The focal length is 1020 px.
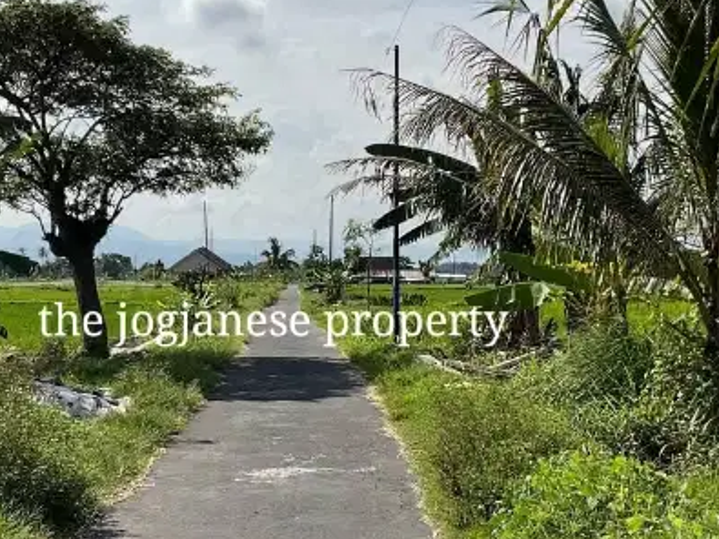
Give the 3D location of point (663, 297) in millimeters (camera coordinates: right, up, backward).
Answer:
(2851, -272, -9894)

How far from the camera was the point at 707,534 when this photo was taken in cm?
443

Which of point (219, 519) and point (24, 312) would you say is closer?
point (219, 519)

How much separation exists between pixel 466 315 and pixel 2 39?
1216 centimetres

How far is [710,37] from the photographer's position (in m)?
7.62

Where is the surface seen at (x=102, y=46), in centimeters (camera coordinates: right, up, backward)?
(-469, 407, -1834)

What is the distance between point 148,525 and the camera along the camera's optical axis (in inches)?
277

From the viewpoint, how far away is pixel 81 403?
12.3 m

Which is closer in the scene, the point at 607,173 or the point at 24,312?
the point at 607,173

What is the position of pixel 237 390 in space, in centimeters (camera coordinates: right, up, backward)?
(-192, -190, -1579)

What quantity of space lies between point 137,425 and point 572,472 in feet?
21.1

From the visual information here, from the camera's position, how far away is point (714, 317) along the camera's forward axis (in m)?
8.66

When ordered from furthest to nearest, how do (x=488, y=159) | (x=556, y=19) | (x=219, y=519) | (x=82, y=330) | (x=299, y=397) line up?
1. (x=82, y=330)
2. (x=299, y=397)
3. (x=488, y=159)
4. (x=219, y=519)
5. (x=556, y=19)

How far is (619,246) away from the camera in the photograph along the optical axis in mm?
8538

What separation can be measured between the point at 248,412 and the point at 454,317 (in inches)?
530

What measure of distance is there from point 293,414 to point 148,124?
9.23 metres

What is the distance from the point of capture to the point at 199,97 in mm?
20642

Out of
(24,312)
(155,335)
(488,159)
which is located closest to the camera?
(488,159)

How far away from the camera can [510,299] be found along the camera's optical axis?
11.6 metres

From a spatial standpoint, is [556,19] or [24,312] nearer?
[556,19]

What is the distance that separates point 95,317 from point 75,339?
7.69ft

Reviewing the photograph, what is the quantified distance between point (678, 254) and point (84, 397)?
24.5 ft

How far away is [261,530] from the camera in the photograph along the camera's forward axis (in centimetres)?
690
